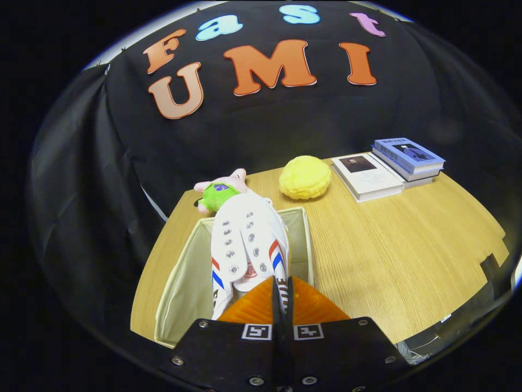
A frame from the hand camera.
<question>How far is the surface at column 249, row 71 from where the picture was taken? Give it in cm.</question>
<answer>approximately 57.0 cm</answer>
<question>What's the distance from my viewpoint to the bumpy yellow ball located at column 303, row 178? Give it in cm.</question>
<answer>approximately 46.8 cm</answer>
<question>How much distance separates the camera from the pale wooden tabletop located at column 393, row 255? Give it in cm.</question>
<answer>approximately 26.9 cm</answer>
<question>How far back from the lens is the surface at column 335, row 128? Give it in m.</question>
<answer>approximately 0.703 m</answer>
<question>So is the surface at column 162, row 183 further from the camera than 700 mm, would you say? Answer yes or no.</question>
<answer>yes</answer>
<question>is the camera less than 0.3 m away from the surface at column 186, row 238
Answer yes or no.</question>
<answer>no</answer>
